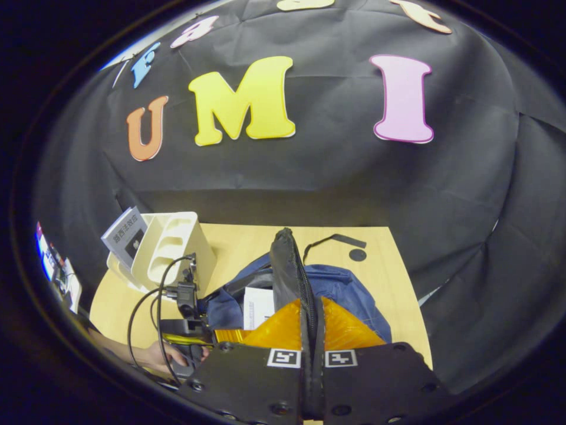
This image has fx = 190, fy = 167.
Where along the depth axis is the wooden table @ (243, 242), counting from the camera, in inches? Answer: 27.5 in.
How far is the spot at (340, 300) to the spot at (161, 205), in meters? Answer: 0.876 m.
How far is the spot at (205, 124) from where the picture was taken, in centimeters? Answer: 56.1 cm.
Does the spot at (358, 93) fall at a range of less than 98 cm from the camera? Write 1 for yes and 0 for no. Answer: 1
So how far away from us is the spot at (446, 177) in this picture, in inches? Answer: 17.5 in.
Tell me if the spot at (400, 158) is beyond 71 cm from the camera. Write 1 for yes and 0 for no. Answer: 0
